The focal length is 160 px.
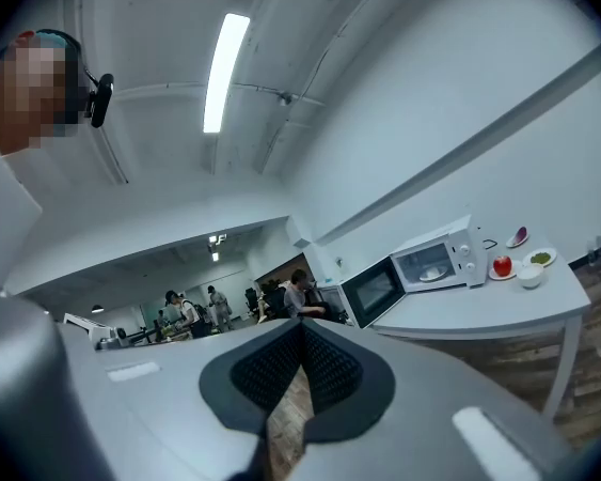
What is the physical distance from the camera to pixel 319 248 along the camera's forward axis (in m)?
2.972

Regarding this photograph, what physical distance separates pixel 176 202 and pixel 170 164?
73.3 centimetres

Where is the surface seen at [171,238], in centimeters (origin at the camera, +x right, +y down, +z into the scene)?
(-184.8, -2.2, 197.9)

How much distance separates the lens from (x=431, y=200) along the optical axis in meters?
1.345

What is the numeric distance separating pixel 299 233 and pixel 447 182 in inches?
91.24

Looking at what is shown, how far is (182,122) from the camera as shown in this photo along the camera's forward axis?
1.637 meters

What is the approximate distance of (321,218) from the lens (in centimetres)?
261.4

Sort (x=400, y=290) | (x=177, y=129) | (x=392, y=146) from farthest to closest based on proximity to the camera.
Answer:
(x=177, y=129) > (x=392, y=146) > (x=400, y=290)

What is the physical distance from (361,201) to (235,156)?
90.24 inches

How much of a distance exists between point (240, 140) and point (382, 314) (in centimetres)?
291.8

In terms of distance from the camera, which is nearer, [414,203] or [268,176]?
[414,203]

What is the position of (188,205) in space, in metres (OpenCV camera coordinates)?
(-1.768, -0.542, 2.247)

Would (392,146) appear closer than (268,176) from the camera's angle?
Yes

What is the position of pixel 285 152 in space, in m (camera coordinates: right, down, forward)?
(-0.281, -1.593, 2.705)

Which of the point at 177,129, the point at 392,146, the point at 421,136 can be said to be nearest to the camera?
the point at 421,136

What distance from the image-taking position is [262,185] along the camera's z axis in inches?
117.76

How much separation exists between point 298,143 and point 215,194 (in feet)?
5.443

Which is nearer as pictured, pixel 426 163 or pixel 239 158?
pixel 426 163

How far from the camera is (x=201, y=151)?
2252mm

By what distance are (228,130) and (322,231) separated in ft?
7.078

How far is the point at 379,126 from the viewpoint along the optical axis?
1.421 metres

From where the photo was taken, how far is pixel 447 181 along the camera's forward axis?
116.1 centimetres

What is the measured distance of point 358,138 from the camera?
5.518 feet
